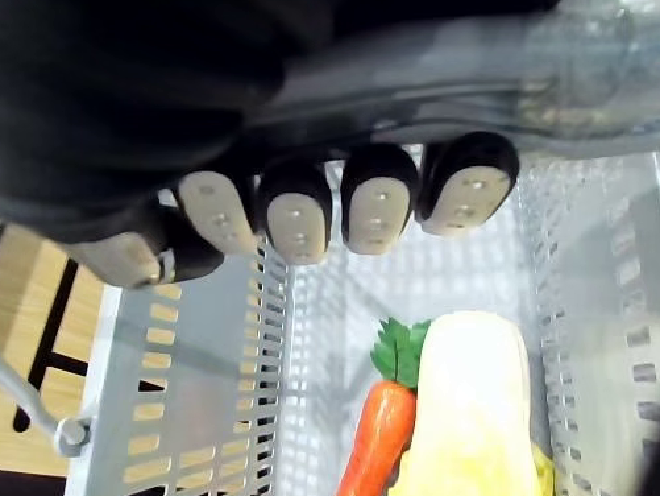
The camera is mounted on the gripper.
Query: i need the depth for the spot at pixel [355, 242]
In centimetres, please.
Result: approx. 9.7 cm
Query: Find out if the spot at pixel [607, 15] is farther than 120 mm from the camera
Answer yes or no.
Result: no
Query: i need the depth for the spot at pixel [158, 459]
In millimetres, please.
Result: approx. 198 mm
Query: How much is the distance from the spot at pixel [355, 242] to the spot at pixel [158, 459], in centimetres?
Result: approx. 17.9 cm
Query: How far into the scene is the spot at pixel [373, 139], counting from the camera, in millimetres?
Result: approx. 82 mm
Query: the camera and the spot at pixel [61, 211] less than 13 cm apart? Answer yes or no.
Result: yes
